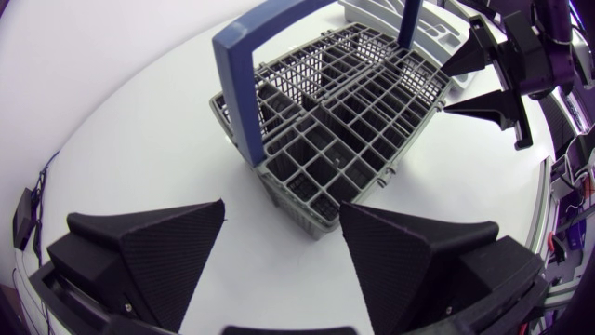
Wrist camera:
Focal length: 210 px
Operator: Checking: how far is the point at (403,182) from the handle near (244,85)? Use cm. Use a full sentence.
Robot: The estimated distance from the handle near (244,85) to the point at (403,182) is 24.3 cm.
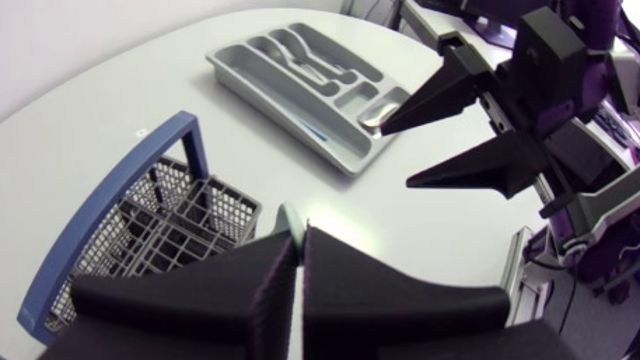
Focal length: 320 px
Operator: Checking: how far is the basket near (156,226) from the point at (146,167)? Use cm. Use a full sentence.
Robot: The estimated distance from the point at (146,167) to the basket near (156,226) is 10.1 cm.
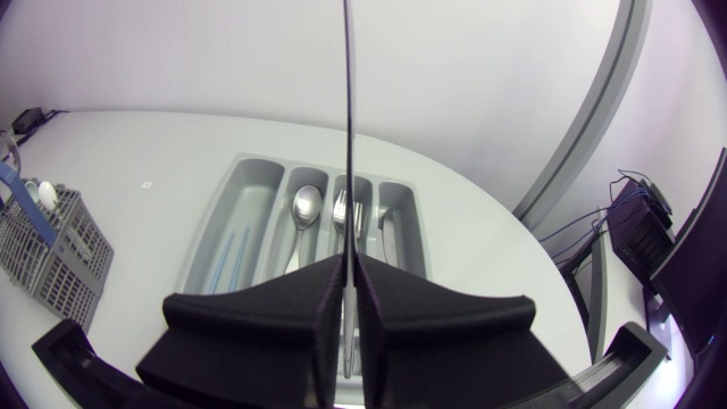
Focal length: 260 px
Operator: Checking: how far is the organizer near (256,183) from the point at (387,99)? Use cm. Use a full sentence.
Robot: The estimated distance from the point at (387,99) to the organizer near (256,183) is 34.7 cm.
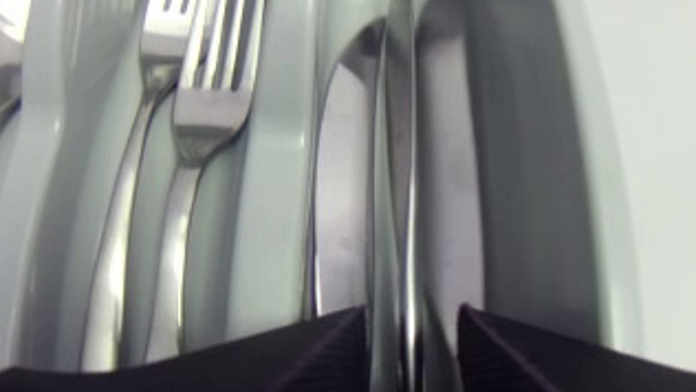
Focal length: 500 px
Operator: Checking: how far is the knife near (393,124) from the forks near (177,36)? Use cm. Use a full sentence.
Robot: The estimated distance from the forks near (177,36) to the knife near (393,124) is 7.3 cm.
